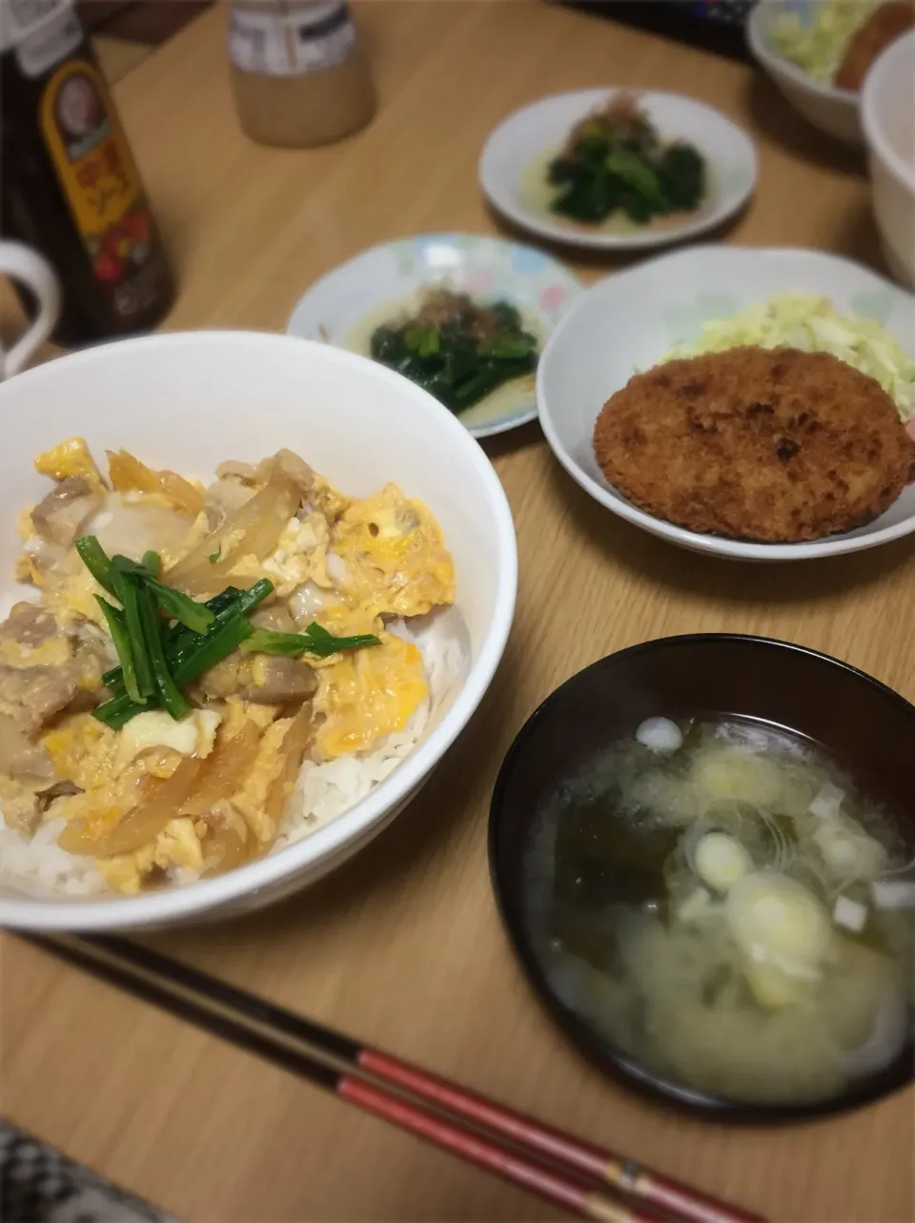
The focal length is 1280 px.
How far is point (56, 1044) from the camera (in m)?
0.342
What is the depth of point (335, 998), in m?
0.344
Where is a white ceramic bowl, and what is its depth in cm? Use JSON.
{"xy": [664, 116], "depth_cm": 58.4}
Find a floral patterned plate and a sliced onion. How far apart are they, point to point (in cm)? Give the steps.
Floral patterned plate: at (450, 268), depth: about 53.3 cm
Sliced onion: at (137, 817), depth: about 33.1 cm
Difference in the image plane: about 21.2 cm
Depth difference = 53.3 - 33.1 = 20.2 cm
Total distance = sqrt(difference in the image plane^2 + depth difference^2) = sqrt(21.2^2 + 20.2^2) = 29.3 cm
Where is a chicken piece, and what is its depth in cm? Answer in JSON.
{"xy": [259, 679], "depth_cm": 35.2}
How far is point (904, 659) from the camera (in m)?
0.397
